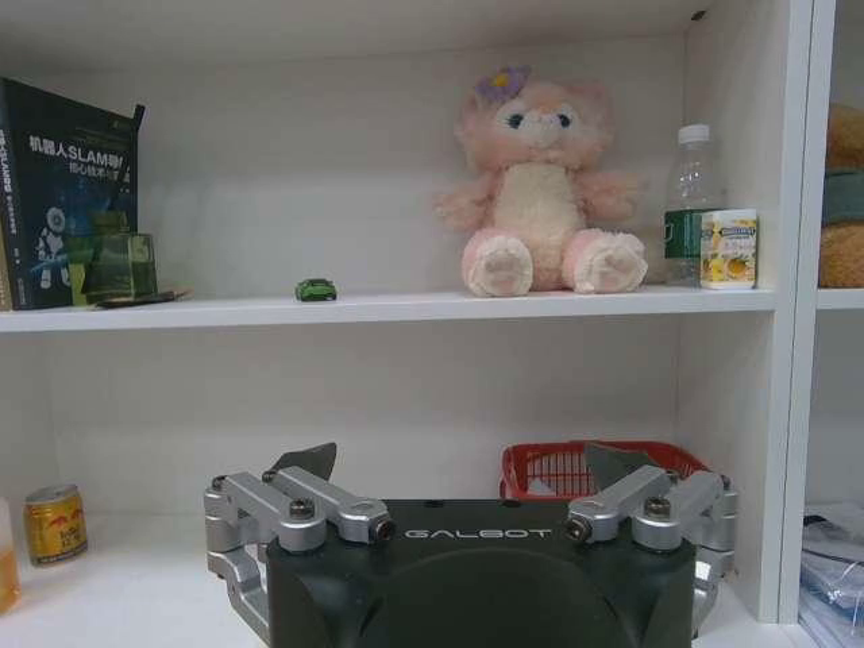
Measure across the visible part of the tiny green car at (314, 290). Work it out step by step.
True size ≈ 4.3 cm
Opposite edges: (296, 290), (335, 290)
Size in the image = 335 - 296 = 39 px
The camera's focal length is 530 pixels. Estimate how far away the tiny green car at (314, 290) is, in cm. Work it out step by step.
Depth = focal length * true size / size in the image = 530 * 4.3 / 39 = 58.4 cm
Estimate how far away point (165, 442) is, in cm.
81.5
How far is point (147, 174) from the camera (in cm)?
76.0
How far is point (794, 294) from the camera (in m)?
0.50
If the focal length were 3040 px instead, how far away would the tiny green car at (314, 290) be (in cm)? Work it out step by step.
Depth = focal length * true size / size in the image = 3040 * 4.3 / 39 = 335.2 cm
